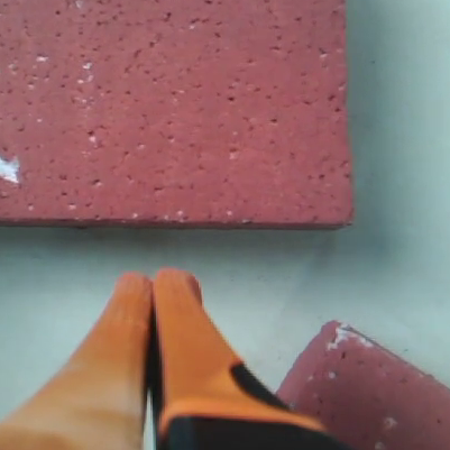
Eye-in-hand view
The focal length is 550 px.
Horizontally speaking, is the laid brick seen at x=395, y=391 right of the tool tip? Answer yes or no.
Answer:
Yes
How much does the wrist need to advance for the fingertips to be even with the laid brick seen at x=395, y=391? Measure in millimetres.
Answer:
About 25 millimetres
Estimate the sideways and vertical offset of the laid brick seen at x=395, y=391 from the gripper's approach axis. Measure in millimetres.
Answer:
69 millimetres right; 45 millimetres down
